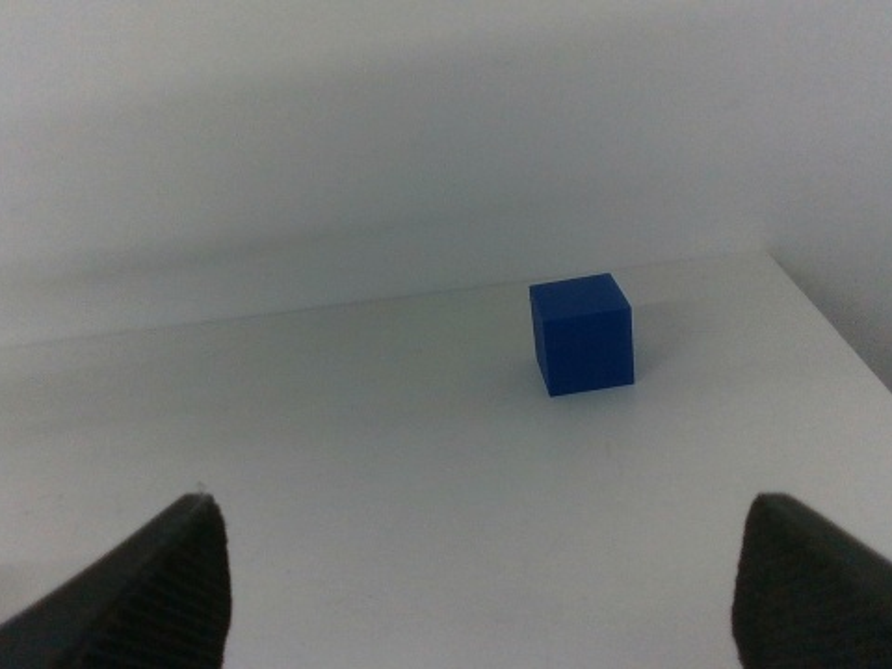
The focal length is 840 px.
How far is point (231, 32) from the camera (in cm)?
57.3
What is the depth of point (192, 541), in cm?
10.3
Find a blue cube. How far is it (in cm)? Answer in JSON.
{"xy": [580, 309], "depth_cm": 47.1}
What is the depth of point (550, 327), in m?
0.467
